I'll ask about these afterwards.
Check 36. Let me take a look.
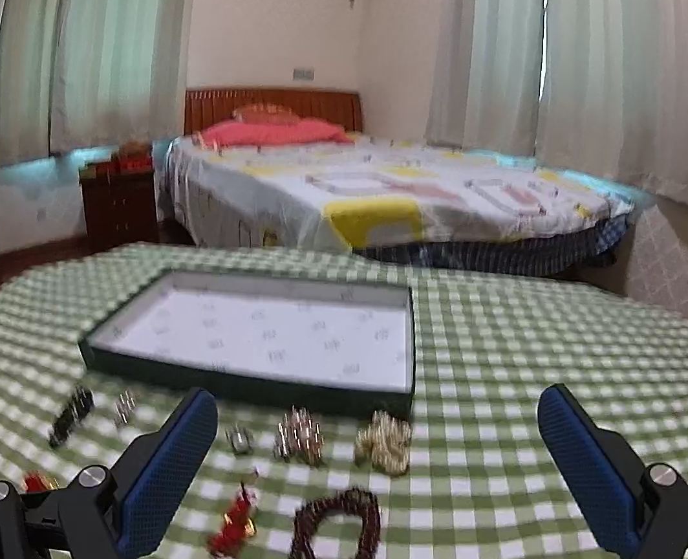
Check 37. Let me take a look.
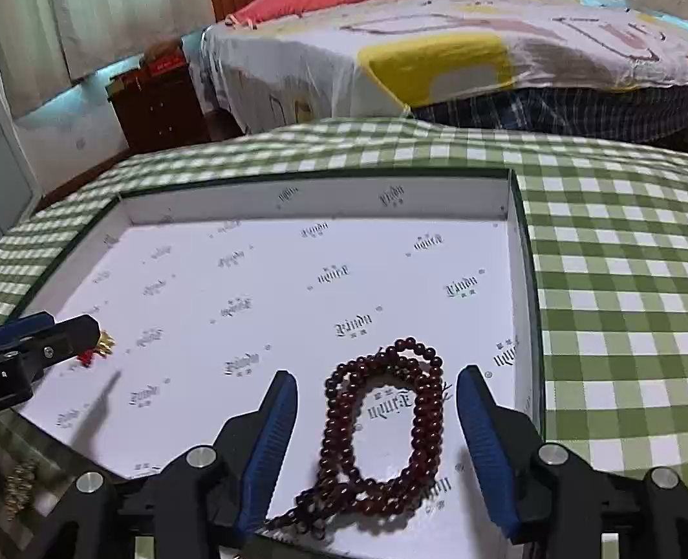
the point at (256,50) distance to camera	0.815 meters.
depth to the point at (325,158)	0.334 meters.
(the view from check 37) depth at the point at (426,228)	0.242 meters.
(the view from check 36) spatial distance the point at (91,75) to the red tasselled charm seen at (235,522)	2.613 meters.
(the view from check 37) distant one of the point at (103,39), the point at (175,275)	The point at (103,39).
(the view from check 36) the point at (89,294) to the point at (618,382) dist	0.704 meters.
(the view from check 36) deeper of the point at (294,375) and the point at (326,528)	The point at (294,375).
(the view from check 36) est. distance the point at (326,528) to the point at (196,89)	2.702 meters.
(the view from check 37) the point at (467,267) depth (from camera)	0.210 meters.
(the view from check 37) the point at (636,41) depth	0.627 meters.
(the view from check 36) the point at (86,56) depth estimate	1.750 meters.
